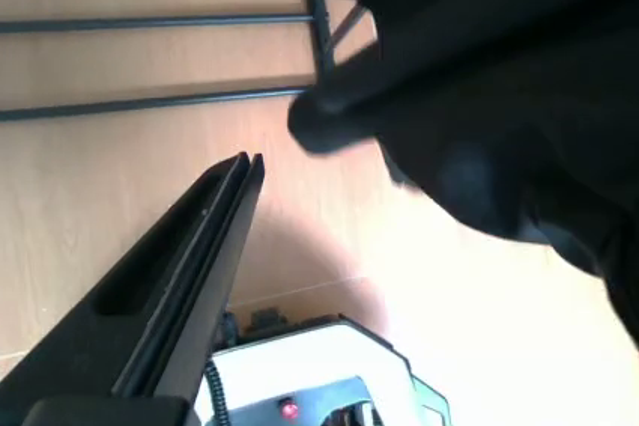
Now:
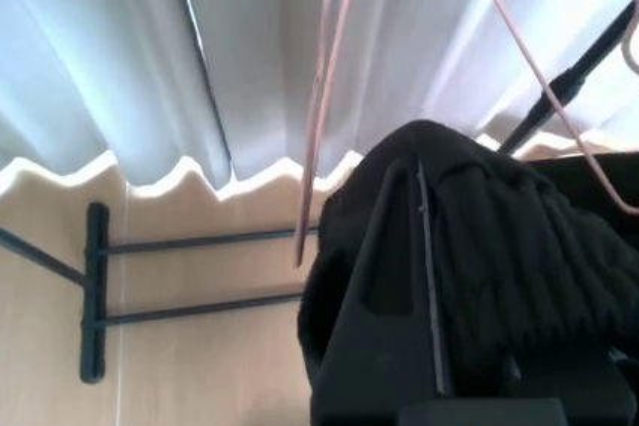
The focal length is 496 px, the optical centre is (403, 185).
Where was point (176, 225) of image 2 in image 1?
[12, 1]
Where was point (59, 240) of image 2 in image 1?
out of view
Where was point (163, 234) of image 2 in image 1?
out of view
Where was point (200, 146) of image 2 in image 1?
out of view
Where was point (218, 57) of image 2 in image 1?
out of view
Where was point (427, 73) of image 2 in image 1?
out of view
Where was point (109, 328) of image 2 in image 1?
out of view
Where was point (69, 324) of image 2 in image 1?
out of view
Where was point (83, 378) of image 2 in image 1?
out of view
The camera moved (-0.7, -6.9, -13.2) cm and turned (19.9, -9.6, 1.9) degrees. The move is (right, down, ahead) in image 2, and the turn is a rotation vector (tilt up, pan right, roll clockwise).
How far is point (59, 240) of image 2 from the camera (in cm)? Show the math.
In image 1: out of view, so can't triangulate
Depth ~ 113.6 cm
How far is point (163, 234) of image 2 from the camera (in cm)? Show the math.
In image 1: out of view, so can't triangulate
Depth ~ 119.6 cm
